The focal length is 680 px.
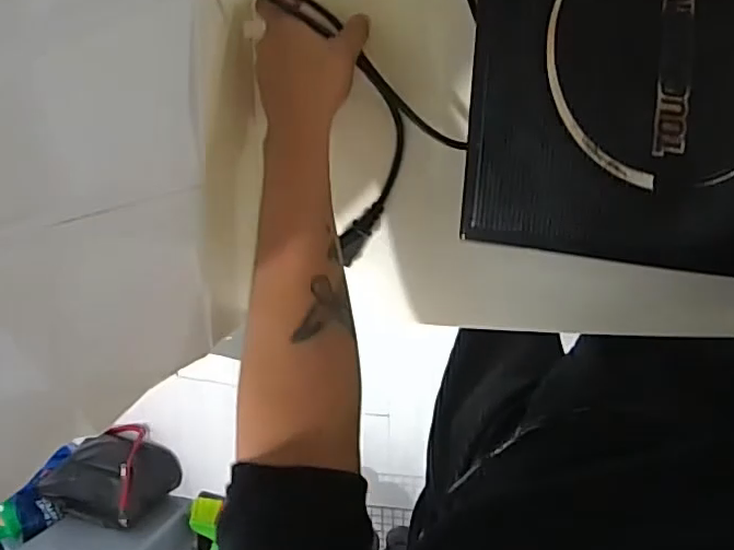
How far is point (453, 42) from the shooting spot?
493 mm

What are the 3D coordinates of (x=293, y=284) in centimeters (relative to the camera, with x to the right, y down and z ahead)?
(-4.4, 0.6, 40.1)

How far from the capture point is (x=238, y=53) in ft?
1.642

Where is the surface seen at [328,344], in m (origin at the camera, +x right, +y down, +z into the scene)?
(-0.023, 0.042, 0.404)

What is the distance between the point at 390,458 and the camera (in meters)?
1.582

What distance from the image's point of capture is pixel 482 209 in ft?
1.462

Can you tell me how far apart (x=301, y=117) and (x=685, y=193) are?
25.8 cm

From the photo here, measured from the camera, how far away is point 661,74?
15.08 inches

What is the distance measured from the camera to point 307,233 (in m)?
0.415

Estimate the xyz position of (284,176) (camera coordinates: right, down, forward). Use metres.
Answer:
(-0.053, -0.063, 0.426)

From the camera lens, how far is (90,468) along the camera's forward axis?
169.2 centimetres

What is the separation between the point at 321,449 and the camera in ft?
1.278

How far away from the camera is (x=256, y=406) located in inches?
15.13
